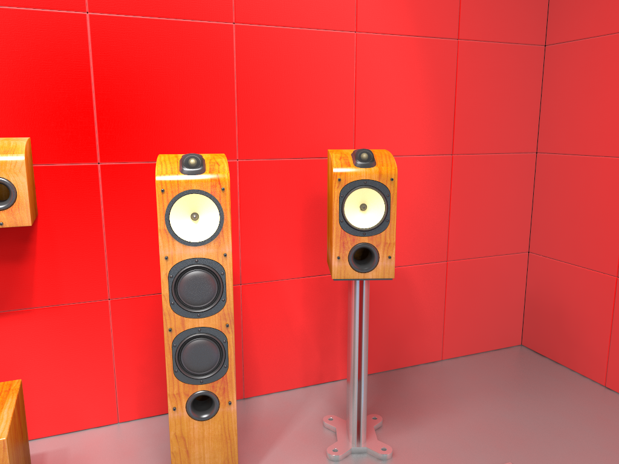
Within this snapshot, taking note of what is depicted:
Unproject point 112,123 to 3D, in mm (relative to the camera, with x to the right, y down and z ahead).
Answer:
(-689, -379, 1872)

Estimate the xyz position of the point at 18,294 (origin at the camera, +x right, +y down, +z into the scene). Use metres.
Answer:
(-1.01, 0.22, 1.86)

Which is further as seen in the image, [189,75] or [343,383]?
[343,383]

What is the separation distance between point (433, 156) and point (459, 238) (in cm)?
42

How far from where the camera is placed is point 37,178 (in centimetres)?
182

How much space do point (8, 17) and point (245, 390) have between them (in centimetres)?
161

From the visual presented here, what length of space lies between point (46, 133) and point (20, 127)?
0.25 ft

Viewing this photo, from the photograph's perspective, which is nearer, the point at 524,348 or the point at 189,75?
the point at 189,75

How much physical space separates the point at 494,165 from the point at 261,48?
1.24m

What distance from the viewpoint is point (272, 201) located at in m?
2.15

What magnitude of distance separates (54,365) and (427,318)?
1.61 metres

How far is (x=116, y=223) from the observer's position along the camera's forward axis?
6.36 feet

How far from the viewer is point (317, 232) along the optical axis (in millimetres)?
2250

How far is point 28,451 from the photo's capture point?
1672 millimetres

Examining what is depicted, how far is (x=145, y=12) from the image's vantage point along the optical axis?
1.85 metres

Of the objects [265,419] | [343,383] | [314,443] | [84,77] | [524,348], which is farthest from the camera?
[524,348]

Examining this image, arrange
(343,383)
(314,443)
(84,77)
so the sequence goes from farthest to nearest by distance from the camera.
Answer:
(343,383) → (314,443) → (84,77)

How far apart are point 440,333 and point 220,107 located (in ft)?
4.86

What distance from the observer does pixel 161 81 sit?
75.2 inches

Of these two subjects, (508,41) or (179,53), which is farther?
(508,41)

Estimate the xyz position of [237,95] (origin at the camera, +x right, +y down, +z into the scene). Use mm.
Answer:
(-272, -516, 2021)

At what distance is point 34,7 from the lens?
5.66ft

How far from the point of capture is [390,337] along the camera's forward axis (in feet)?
8.16
